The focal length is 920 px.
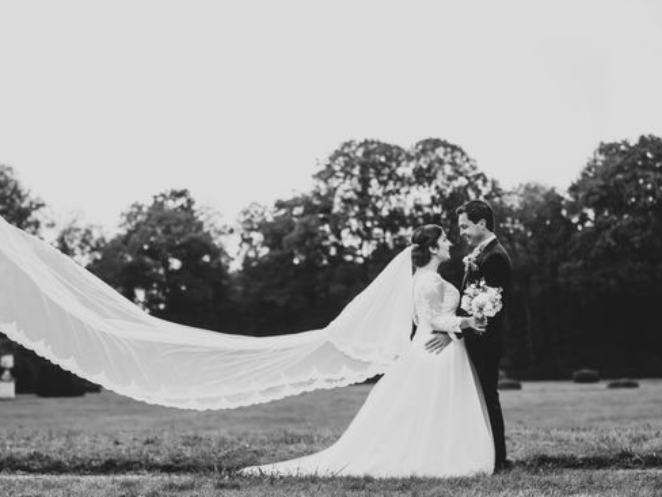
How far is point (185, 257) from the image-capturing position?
68289 mm

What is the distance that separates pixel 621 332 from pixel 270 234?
2506 centimetres

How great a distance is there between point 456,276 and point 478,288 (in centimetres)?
4214

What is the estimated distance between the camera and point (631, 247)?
193 ft

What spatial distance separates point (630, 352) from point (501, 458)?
55.6 metres

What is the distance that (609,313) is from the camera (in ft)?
207

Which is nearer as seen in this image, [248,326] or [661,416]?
[661,416]

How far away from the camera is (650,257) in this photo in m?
58.7

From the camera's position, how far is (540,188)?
7179 cm

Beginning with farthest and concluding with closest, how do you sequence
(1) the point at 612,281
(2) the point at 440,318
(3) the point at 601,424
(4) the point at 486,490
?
(1) the point at 612,281 > (3) the point at 601,424 > (2) the point at 440,318 > (4) the point at 486,490

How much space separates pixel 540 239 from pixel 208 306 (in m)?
24.7

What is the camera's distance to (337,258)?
61.8 m

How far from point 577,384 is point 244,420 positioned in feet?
94.6

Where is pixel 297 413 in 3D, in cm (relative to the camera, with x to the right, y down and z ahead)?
(-91, 453, 2534)

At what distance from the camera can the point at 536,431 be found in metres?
15.3

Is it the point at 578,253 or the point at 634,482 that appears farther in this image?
the point at 578,253

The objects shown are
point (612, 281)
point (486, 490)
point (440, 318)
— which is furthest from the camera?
point (612, 281)

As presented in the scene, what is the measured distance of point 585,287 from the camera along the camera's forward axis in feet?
198

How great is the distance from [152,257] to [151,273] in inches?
86.7

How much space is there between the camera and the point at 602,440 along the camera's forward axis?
42.3 ft

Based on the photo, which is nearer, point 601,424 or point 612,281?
point 601,424

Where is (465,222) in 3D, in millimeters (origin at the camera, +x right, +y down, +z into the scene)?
(1528, -300, 10419)

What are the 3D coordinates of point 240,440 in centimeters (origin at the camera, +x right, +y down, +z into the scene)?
(-138, 294, 1414)
